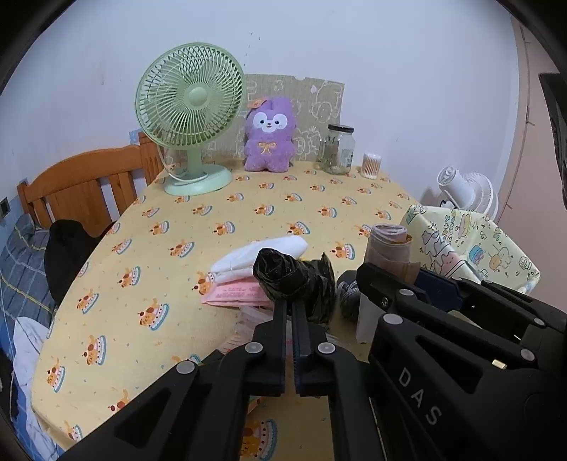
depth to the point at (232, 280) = 215 millimeters.
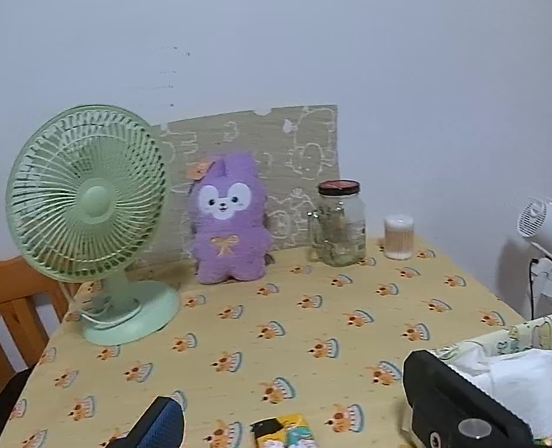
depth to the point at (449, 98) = 689 millimeters.
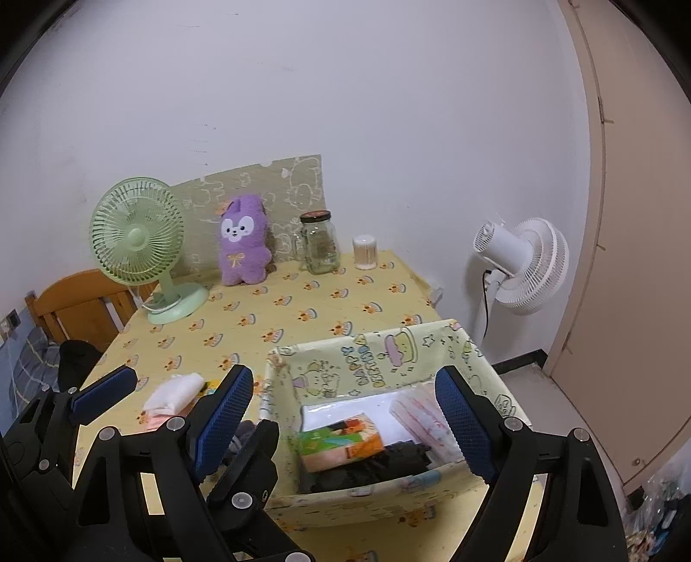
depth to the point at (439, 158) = 635 millimeters.
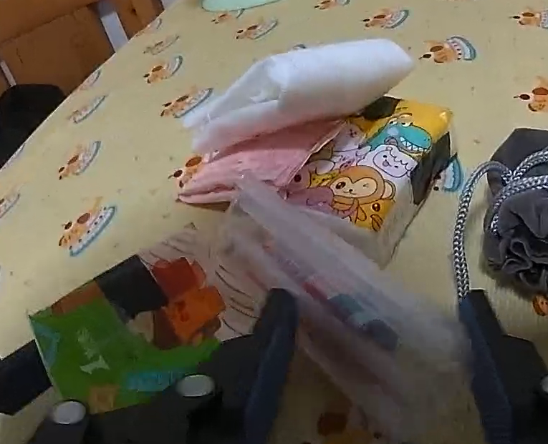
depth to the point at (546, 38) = 232 millimeters.
